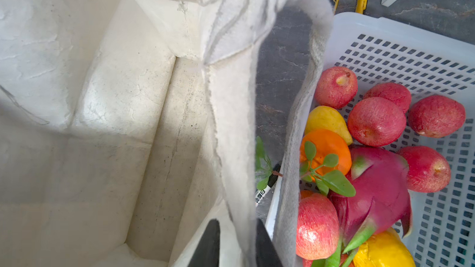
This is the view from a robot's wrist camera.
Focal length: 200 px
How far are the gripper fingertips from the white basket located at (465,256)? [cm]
33.2
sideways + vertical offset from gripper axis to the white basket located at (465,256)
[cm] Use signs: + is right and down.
27.9, 16.2
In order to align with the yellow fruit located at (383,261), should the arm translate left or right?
right
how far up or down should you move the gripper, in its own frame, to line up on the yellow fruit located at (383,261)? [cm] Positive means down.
15.4
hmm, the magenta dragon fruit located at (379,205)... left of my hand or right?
right
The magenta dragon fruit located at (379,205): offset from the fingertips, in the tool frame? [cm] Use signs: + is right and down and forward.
16.1, 9.4, 9.2
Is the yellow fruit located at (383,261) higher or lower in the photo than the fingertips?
lower
